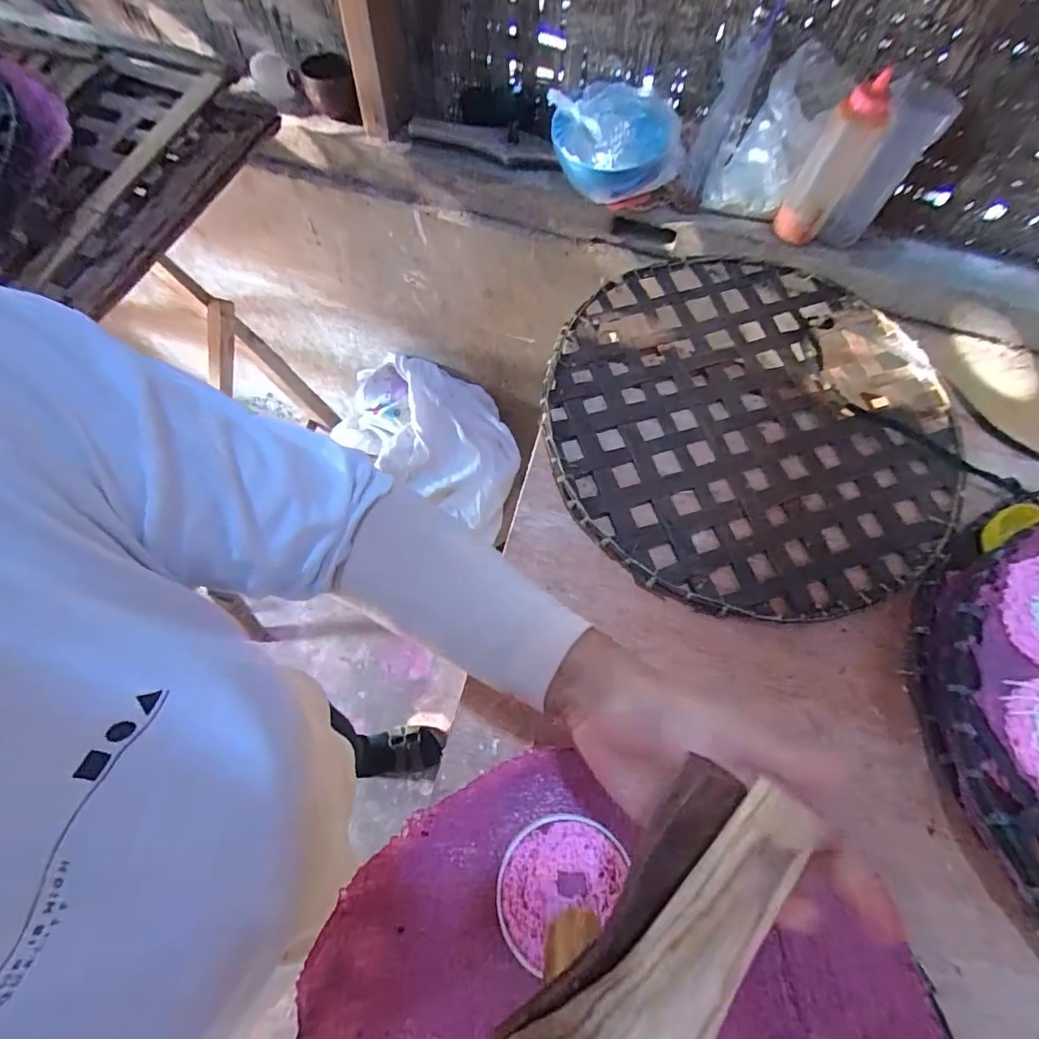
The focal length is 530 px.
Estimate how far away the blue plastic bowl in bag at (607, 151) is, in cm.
70.5
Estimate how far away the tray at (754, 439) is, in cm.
49.2
